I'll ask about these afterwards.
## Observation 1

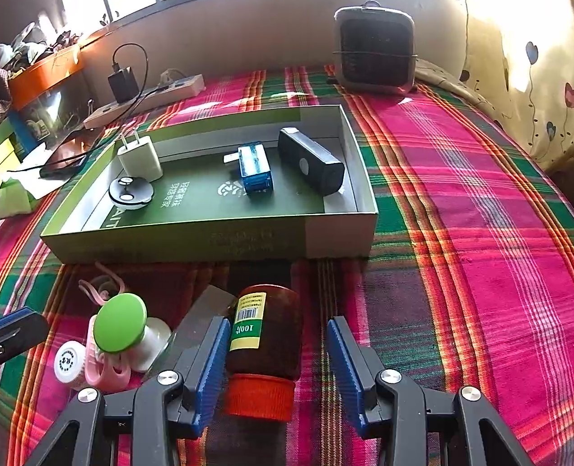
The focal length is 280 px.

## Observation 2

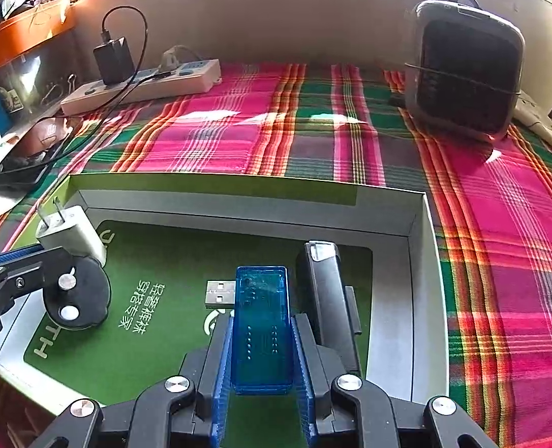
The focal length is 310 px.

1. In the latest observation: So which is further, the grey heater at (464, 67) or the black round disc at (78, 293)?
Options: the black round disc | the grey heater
the grey heater
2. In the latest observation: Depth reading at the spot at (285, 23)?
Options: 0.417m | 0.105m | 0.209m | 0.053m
0.417m
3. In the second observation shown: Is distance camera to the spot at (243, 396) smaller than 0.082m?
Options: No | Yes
No
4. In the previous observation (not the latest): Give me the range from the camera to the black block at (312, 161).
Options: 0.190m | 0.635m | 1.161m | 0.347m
0.190m
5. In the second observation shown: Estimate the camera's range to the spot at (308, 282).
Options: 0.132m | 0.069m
0.132m
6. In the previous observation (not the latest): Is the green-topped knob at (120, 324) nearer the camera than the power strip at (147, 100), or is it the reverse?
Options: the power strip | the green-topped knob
the green-topped knob
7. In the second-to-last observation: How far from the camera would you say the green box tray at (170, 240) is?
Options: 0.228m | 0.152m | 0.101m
0.152m
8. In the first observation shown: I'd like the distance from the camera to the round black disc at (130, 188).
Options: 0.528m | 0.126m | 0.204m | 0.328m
0.204m
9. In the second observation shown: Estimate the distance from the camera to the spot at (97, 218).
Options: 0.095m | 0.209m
0.209m
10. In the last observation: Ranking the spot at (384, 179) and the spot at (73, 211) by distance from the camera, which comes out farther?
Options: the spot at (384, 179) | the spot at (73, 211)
the spot at (384, 179)
